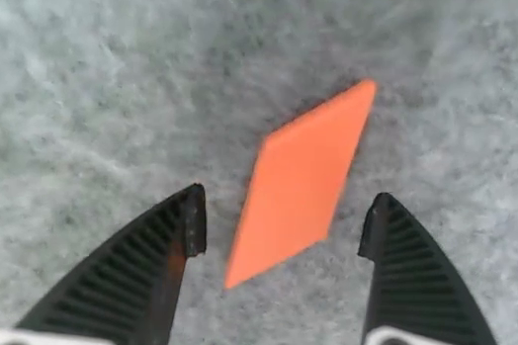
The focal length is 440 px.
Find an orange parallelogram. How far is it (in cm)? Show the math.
Location: (301, 179)
Edge pixels: (254, 168), (339, 197)
Apparent size = √((339 - 254)² + (197 - 168)²) = 90 px
Physical size ≈ 2.7 cm
Depth = focal length · physical size / apparent size = 440 · 2.7 / 90 = 13.2 cm
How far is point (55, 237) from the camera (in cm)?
14.3
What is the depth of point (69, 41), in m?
0.126
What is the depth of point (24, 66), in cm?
12.8
